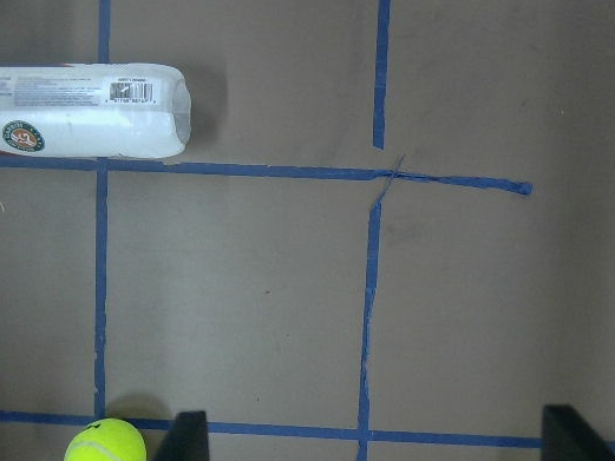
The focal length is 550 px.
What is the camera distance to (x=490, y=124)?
465 millimetres

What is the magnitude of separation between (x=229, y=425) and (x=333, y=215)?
0.215 metres

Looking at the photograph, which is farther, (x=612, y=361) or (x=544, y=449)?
(x=612, y=361)

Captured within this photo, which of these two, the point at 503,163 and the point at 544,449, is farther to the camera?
the point at 503,163

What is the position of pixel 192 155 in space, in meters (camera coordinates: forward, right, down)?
(0.485, -0.100, -0.066)

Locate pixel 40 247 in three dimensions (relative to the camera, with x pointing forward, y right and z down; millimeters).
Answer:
(501, -239, 15)

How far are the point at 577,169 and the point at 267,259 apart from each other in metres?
0.282

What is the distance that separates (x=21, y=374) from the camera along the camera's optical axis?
51.5 cm

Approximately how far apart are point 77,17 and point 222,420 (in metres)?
0.380

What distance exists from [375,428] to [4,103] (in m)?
0.409

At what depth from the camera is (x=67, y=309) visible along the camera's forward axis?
0.506m

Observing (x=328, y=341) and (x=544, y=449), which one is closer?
(x=544, y=449)

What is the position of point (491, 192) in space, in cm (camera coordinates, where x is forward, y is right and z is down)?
(47.1, 16.0, -3.3)

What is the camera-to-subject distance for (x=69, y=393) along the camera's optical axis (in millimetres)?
514

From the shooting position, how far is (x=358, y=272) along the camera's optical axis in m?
0.485

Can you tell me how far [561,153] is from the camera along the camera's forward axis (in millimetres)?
464

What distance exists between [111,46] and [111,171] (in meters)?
0.108

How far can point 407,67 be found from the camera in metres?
0.465

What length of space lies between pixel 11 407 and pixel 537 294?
49.1cm

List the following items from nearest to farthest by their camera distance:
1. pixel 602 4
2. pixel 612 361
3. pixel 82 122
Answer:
pixel 82 122 < pixel 602 4 < pixel 612 361

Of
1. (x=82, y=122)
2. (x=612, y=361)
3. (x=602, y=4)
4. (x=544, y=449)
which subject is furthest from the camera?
(x=612, y=361)

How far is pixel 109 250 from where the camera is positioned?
0.498 m

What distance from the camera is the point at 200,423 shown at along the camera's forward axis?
14.2 cm
